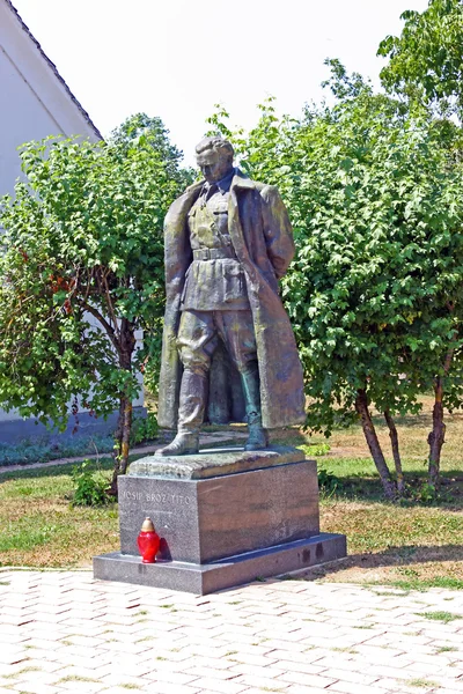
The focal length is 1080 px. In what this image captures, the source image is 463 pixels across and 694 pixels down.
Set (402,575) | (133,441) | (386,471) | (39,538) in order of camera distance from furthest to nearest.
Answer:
(133,441) → (386,471) → (39,538) → (402,575)

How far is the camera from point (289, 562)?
277 inches

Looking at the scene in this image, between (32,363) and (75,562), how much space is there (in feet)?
10.6

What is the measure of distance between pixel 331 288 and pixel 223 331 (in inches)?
121

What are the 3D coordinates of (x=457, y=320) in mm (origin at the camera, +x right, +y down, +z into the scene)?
(2207, -254, 10492)

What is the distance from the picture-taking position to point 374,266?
9.74 m

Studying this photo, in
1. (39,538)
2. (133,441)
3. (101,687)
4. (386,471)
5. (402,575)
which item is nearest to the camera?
(101,687)

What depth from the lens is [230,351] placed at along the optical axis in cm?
730

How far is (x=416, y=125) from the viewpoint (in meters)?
10.8

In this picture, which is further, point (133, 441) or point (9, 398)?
point (133, 441)

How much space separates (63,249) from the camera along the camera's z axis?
1049 cm

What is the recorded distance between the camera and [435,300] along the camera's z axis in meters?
10.3

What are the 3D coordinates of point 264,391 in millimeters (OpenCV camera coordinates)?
(220, 297, 7164)

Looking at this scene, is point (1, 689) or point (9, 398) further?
point (9, 398)

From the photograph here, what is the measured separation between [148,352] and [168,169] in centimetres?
303

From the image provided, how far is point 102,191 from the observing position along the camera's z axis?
34.4ft

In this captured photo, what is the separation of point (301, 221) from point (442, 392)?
2284 mm

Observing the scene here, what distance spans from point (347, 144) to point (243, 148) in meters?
1.20

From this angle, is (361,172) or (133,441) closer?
(361,172)

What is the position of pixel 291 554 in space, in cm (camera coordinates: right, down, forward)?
(39, 136, 704)

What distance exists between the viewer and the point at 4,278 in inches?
428

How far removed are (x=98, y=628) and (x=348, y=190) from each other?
5.70m

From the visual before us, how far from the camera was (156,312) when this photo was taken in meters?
10.6
